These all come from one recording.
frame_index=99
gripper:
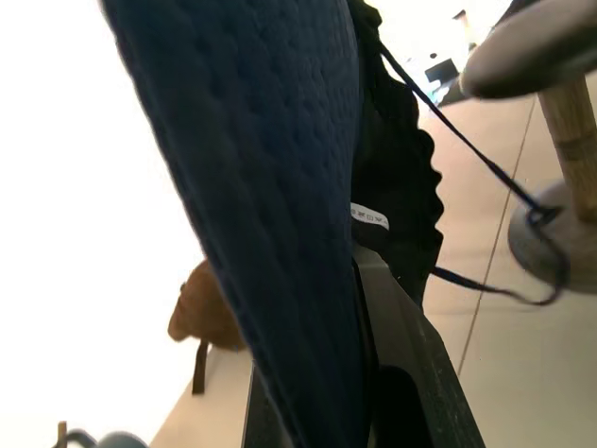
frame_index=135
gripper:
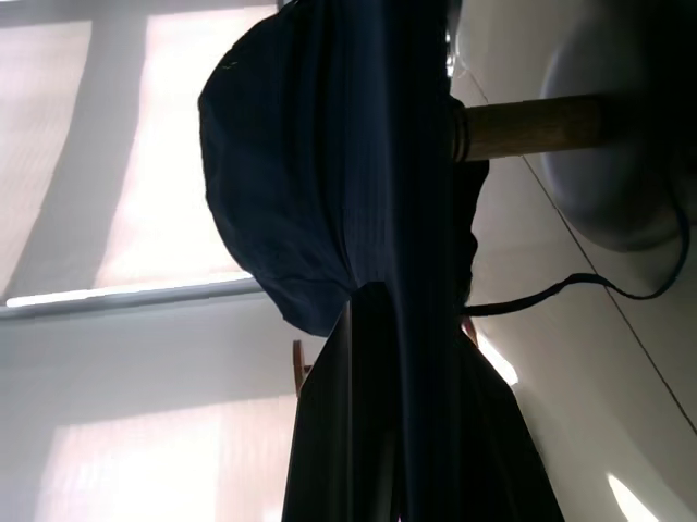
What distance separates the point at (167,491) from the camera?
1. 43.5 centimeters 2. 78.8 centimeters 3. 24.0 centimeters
2. 78.8 centimeters
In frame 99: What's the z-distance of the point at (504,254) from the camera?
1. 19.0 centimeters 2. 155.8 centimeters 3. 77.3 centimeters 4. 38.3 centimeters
4. 38.3 centimeters
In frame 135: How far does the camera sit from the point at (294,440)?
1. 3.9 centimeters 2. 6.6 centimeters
2. 6.6 centimeters
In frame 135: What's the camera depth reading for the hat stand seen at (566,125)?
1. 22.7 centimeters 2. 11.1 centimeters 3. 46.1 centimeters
1. 22.7 centimeters
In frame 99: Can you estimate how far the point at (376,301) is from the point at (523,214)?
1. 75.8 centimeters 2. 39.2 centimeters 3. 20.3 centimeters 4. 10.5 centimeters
2. 39.2 centimeters
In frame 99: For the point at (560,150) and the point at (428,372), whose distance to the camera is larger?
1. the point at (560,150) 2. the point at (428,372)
1. the point at (560,150)
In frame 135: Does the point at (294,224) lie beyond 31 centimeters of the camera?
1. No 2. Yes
1. No
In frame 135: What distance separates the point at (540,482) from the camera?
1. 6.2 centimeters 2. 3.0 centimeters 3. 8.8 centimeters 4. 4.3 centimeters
1. 6.2 centimeters
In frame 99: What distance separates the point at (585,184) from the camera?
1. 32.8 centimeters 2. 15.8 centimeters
1. 32.8 centimeters
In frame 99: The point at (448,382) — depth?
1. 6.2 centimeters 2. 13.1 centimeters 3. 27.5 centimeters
1. 6.2 centimeters
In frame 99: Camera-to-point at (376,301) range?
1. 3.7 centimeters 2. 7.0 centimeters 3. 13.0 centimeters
2. 7.0 centimeters
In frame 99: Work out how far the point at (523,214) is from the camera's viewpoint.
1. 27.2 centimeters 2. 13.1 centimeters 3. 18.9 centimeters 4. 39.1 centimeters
4. 39.1 centimeters
